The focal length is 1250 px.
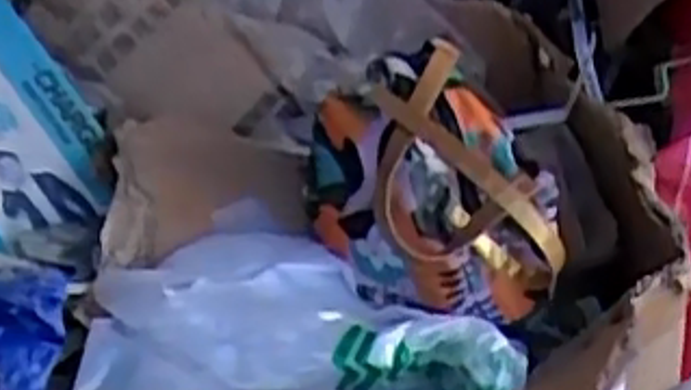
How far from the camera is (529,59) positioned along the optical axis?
1.06 metres

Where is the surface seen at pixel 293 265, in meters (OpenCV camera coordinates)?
(-0.036, 0.049, 0.875)

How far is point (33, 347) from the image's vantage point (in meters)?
0.75

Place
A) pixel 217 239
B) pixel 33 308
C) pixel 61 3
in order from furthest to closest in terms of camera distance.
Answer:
pixel 61 3
pixel 217 239
pixel 33 308

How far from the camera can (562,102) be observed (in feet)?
3.48

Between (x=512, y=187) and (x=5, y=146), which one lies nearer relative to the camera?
(x=512, y=187)

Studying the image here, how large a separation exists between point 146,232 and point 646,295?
0.35m

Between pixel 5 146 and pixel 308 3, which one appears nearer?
pixel 5 146

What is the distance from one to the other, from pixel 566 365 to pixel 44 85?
18.12 inches

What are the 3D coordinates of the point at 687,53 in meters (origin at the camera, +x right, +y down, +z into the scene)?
(0.271, -0.113, 0.985)

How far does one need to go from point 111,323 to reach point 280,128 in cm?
32.9

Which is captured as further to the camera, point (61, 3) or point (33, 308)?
point (61, 3)

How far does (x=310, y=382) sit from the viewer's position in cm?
79.5

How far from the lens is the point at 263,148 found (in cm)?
109.1

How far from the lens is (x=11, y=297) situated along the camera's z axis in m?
0.72

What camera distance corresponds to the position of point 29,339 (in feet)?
2.45

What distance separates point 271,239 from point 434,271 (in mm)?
124

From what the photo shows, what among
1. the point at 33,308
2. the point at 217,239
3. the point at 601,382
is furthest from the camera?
the point at 217,239

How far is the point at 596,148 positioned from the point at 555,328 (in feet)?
0.49

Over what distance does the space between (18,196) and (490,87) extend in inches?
15.41

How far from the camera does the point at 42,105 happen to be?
99.1 centimetres

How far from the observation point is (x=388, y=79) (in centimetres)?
87.2

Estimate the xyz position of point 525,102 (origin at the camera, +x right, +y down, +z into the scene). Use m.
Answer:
(0.152, -0.078, 1.054)
